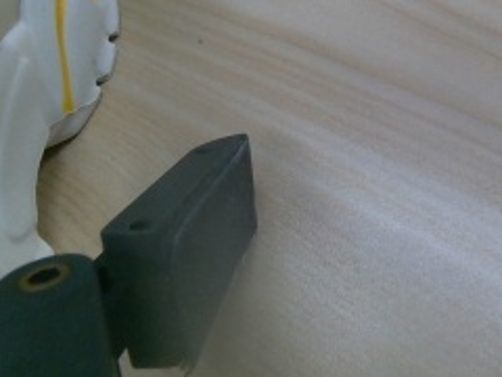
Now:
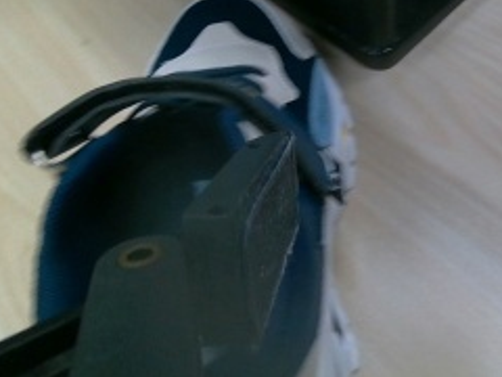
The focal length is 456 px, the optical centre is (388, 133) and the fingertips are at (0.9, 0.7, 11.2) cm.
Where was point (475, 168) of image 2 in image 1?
[325, 15]
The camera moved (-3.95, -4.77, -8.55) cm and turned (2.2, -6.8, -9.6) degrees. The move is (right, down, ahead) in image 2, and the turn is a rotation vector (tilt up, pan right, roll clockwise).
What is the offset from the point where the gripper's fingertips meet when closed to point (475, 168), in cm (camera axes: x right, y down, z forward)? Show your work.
In image 1: (325, 15)
Lens distortion: small
Without the rotation = (325, 15) rotated by (-2.2, 6.8, 9.6) degrees = (398, 30)
Parallax in y = 30 - 168 = -138 px
Pixels from centre = 30 - 133 = -103 px
Depth = (focal length * move down - pixels from centre * move ahead) / parallax = (456 * (-4.77) - (-103) * (-8.55)) / (-138) = (-2175.12 - 880.65) / (-138) = -3055.77 / (-138) = 22.1 cm
Right of the camera = (x - centre x) * depth / focal length = (475 - 388) * 22.1 / 456 = 4.2 cm
Down from the camera = (y - centre y) * depth / focal length = (168 - 133) * 22.1 / 456 = 1.7 cm
Offset = (right, down, depth) - fingertips = (4.2, 1.7, 22.1) - (0.9, 0.7, 11.2) = (3.3, 1.0, 10.9) cm
Between the fingers? no
